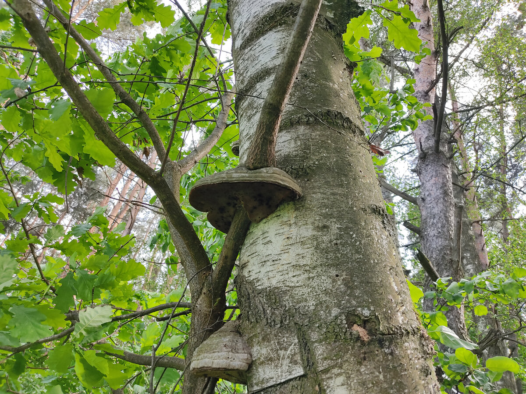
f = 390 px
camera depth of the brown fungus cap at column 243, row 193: 0.759 m
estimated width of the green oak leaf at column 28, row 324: 0.080 m
